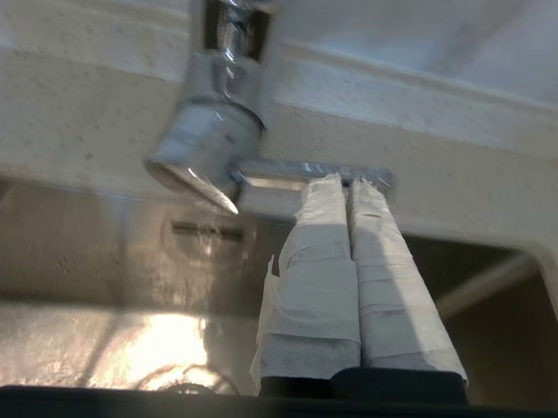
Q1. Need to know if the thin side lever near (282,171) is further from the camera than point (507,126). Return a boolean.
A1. false

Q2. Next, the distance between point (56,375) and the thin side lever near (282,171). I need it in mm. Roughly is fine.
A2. 339 mm

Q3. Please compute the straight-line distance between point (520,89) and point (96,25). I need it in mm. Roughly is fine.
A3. 313 mm

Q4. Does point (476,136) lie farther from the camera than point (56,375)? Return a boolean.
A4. false

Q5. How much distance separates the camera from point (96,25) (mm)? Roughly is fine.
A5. 254 mm

